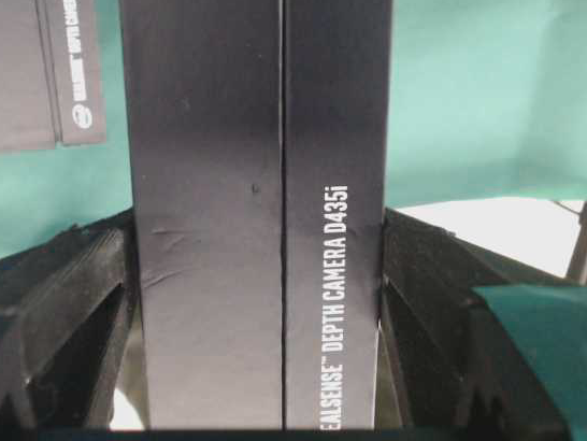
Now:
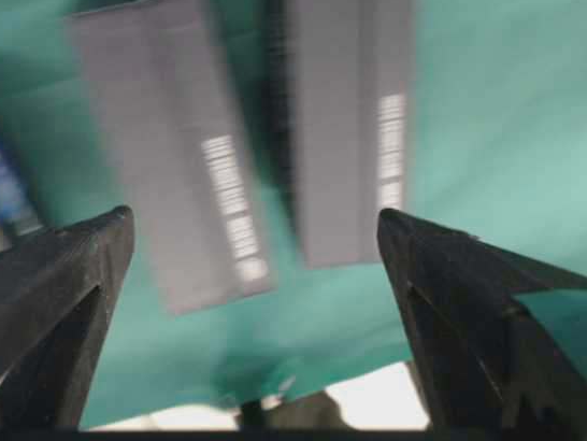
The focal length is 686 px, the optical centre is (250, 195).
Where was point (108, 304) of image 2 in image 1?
on the gripper
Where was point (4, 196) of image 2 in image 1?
out of view
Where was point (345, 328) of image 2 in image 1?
hidden
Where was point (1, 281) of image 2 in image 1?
on the gripper
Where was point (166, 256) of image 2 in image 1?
out of view
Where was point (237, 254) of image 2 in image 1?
[65, 98]
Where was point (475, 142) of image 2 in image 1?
hidden
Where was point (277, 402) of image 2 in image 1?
hidden
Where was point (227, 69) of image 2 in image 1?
out of view
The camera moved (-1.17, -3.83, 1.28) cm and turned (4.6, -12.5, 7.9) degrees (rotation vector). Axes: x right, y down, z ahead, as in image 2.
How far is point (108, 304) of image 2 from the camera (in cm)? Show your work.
Same point in image 1: it moves with the camera, so can't triangulate
Depth by eye ≈ 15.0 cm
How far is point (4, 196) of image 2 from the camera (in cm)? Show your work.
Same point in image 1: out of view, so can't triangulate
Depth by eye ≈ 32.2 cm
